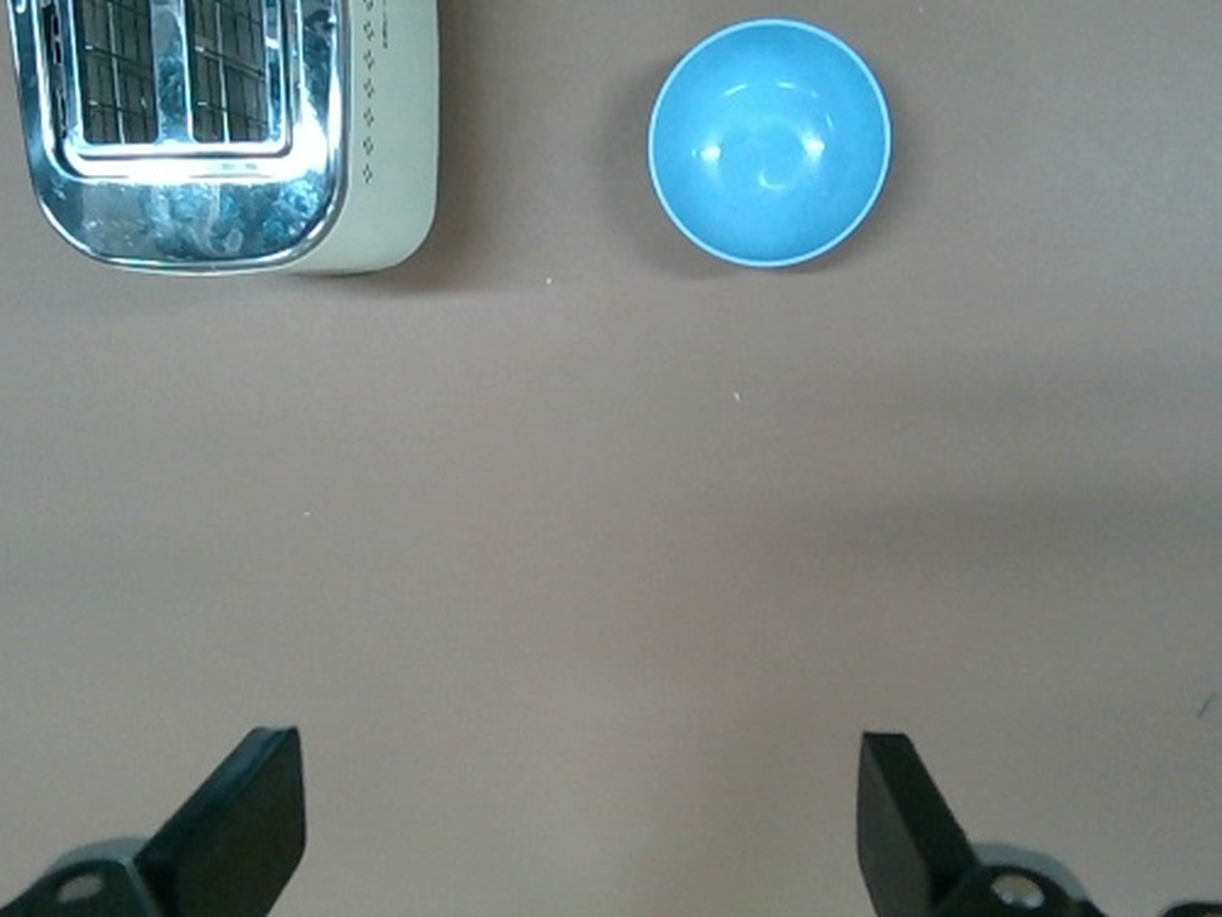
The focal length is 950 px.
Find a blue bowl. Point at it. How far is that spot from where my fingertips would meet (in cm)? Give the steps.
Where the fingertips would meet: pixel (580, 789), depth: about 16.4 cm
Blue bowl: pixel (769, 142), depth: about 56.3 cm
Ahead = object depth - fingertip depth = 56.3 - 16.4 = 39.9 cm
Right of the fingertips: about 8.8 cm
Down from the fingertips: about -23.5 cm
Straight-line distance = sqrt(ahead^2 + right^2 + down^2) = sqrt(39.9^2 + 8.8^2 + (-23.5)^2) = 47.1 cm
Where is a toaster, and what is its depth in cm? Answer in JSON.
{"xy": [218, 47], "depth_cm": 43.9}
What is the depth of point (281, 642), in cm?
65.1
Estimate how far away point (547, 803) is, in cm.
65.9
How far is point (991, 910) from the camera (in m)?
0.101
